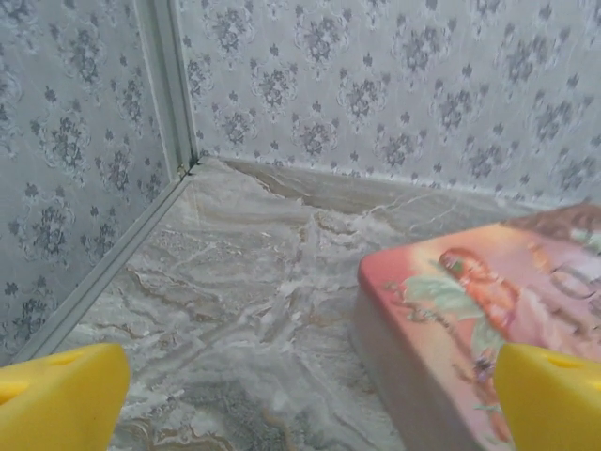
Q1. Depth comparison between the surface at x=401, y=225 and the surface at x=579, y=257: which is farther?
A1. the surface at x=401, y=225

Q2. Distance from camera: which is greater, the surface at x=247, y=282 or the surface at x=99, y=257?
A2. the surface at x=99, y=257

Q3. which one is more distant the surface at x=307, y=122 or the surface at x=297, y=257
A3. the surface at x=307, y=122

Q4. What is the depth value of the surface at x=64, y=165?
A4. roughly 35.4 cm

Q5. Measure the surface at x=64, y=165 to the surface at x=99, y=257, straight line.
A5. roughly 11.3 cm

